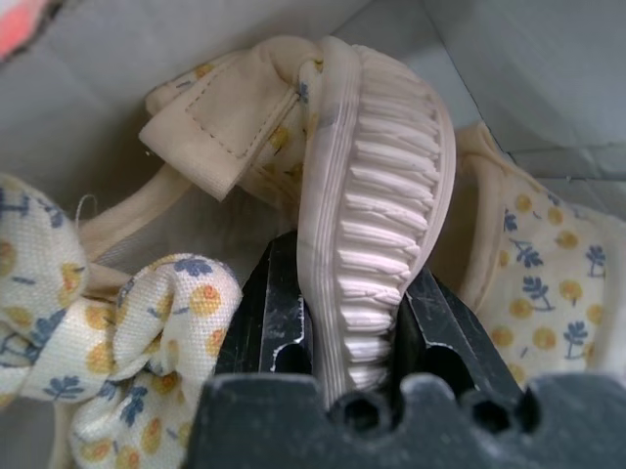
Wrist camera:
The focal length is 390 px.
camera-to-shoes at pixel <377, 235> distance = 67 mm.
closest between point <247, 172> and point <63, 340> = Point <63, 340>.
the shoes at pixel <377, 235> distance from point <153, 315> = 43 mm.
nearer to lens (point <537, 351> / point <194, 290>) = Point <194, 290>.
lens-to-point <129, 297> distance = 73 mm.
